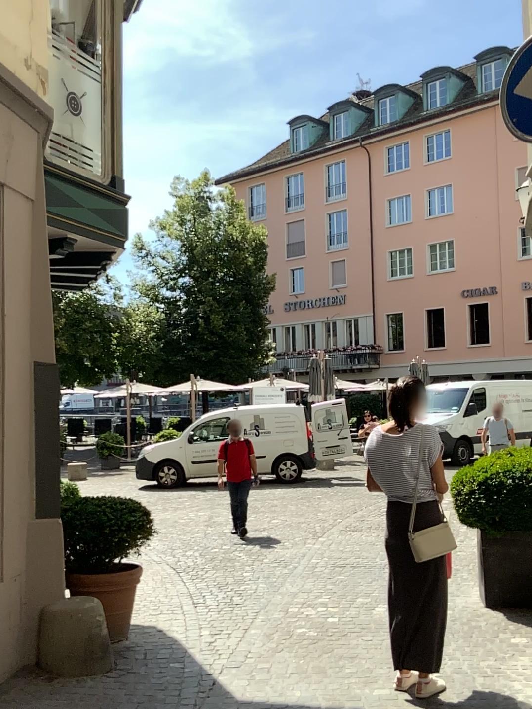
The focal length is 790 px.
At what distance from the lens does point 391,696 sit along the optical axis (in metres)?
4.05

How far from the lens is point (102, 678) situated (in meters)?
4.47

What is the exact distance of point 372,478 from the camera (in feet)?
14.3

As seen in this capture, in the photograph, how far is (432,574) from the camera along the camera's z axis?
13.8 feet

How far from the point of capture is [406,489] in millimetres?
4225

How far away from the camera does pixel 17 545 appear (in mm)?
4648

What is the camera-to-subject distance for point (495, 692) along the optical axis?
13.0 feet

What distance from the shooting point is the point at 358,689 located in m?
4.17

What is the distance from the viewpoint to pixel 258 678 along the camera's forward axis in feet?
14.4
